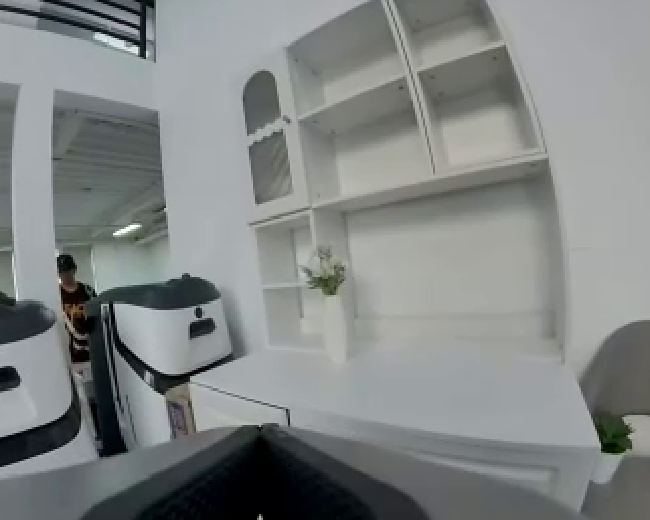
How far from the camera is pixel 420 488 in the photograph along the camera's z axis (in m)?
0.066

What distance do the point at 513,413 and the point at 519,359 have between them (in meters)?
0.309

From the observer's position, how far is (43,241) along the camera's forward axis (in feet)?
4.049

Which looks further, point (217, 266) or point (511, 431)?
point (217, 266)

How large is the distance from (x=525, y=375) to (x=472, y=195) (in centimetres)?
58.4

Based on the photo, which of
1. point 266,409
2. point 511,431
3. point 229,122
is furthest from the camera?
point 229,122

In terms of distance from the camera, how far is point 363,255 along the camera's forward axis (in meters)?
1.217

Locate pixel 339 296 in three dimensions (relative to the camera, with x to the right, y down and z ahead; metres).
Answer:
(0.044, 0.109, 0.922)

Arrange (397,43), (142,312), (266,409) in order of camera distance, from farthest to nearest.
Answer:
1. (142,312)
2. (397,43)
3. (266,409)

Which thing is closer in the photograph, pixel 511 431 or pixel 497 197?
pixel 511 431

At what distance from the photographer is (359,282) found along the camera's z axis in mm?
1232

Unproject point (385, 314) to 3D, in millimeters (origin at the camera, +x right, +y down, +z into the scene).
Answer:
(236, 207, 1176)

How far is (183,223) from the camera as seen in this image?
186.2 centimetres

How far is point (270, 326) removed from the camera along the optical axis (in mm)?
1183

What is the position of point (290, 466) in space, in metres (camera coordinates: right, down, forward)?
(-0.008, 0.063, 0.082)

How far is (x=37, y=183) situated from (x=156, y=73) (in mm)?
1312

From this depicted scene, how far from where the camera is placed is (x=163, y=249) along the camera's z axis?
5280mm

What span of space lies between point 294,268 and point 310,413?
0.806 meters

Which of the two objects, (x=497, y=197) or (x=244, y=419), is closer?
(x=244, y=419)

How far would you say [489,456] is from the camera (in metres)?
0.440

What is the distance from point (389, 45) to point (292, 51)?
0.374 m

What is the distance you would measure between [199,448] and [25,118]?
2.165 meters

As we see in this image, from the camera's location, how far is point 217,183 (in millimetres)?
1644
